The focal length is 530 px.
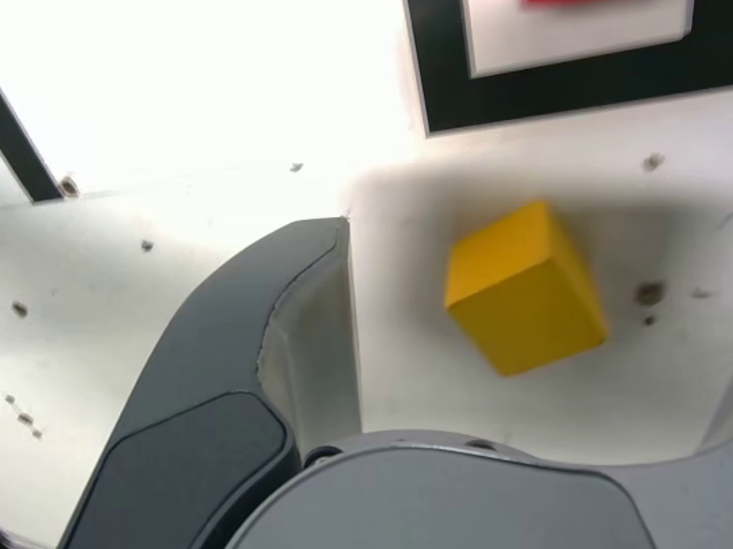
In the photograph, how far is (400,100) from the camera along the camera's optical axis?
0.183m

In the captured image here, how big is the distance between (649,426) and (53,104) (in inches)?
11.79

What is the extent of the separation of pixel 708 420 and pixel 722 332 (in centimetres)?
5.2

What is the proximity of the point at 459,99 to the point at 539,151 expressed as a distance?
0.110 feet

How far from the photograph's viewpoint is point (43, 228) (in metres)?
0.251

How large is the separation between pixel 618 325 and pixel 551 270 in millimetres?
81

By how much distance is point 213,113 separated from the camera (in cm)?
19.9

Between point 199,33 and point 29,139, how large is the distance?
0.100m

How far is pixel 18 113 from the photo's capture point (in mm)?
215

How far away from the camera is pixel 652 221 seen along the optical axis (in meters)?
0.192

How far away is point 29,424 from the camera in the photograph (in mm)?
365

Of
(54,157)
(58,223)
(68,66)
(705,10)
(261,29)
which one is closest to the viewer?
(705,10)

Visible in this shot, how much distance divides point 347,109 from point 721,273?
15.0 cm

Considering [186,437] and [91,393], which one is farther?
[91,393]

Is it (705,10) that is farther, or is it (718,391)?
(718,391)

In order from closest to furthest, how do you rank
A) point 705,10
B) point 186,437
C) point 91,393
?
point 186,437 → point 705,10 → point 91,393

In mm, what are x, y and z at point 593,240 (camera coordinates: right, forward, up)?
(85, 200, 13)

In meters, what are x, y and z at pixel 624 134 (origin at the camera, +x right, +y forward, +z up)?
(0.085, 0.176, 0.046)

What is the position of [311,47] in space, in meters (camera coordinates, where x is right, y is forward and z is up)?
(-0.019, 0.178, 0.077)

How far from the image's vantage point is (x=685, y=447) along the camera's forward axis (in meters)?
0.253

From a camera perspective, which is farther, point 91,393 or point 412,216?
point 91,393

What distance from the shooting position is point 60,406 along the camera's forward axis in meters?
0.344

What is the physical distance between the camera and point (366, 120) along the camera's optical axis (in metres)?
0.189
